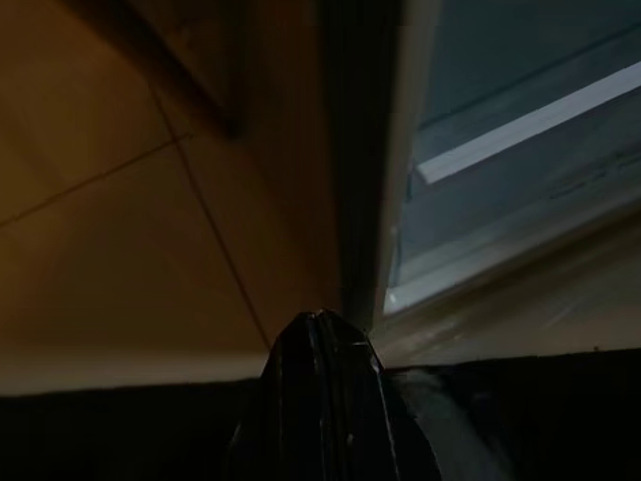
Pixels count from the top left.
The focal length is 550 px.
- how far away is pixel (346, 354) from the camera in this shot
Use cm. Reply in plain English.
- I'd say 8.5 cm.
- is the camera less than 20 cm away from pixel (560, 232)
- no
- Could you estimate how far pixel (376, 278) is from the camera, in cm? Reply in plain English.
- It's 33.8 cm away.
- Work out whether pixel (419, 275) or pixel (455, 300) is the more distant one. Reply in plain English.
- Pixel (455, 300) lies farther out.
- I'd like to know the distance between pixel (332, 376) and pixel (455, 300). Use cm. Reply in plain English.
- approx 46.6 cm
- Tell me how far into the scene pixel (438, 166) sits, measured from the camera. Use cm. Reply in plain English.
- Looks like 25.9 cm.
